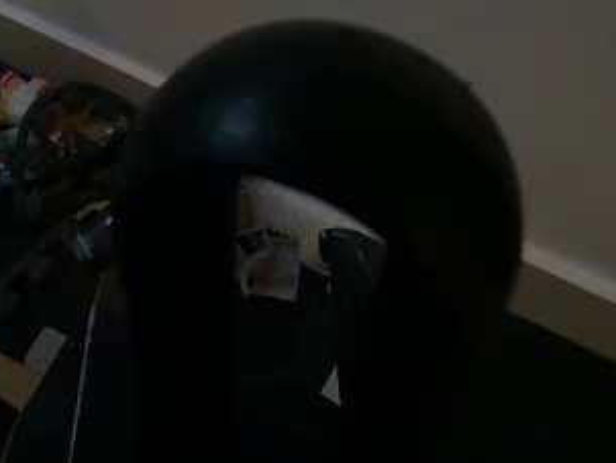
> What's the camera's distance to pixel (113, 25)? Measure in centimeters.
71.2
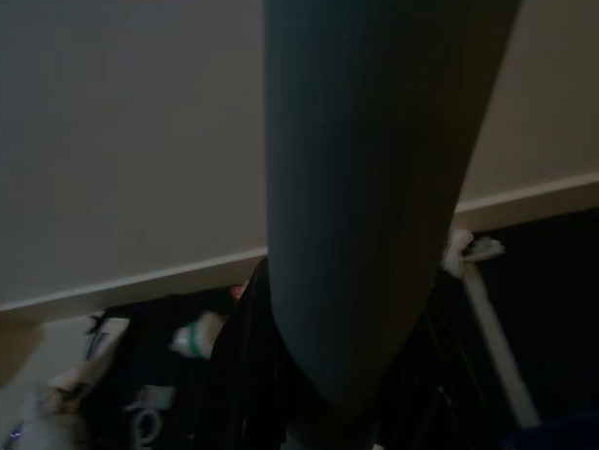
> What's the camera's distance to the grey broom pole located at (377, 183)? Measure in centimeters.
5.3
